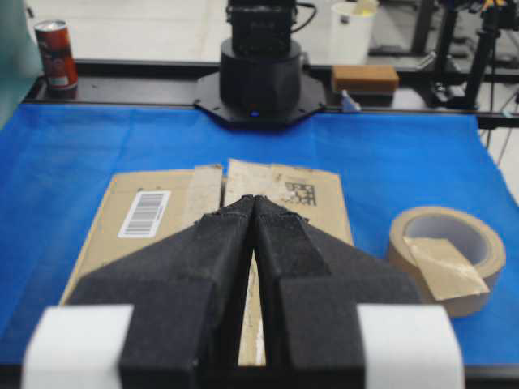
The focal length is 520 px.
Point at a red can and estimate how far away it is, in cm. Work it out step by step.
Pixel: (55, 53)
Edges: (49, 20), (64, 89)
Size in pixels = √((64 − 49)² + (89 − 20)²) = 71 px
Physical size ≈ 12.0 cm
Depth = focal length × physical size ÷ size in pixels = 520 × 12.0 ÷ 71 = 87.9 cm
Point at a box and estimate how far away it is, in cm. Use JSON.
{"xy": [162, 213], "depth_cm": 40.7}
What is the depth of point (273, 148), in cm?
72.8
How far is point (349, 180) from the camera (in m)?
0.658
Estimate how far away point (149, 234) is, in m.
0.385
